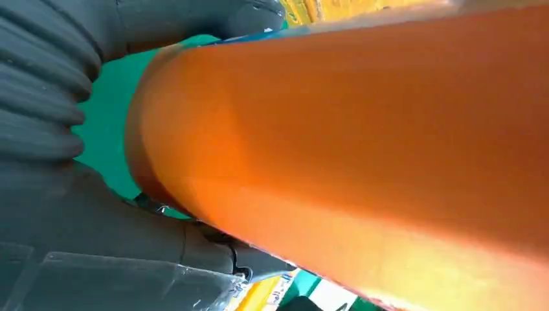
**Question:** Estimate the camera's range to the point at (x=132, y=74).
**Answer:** ~23.0cm

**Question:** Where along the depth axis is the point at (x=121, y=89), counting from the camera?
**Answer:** ~22.9cm

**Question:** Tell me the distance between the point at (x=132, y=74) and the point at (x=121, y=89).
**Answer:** ~1.5cm

